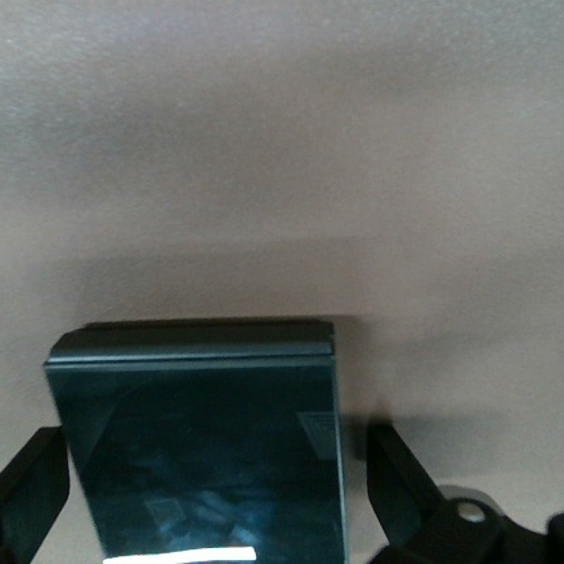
How long is a straight line from the fingertips to the phone located at (206, 444) in centimeters? Digits only.
3.7

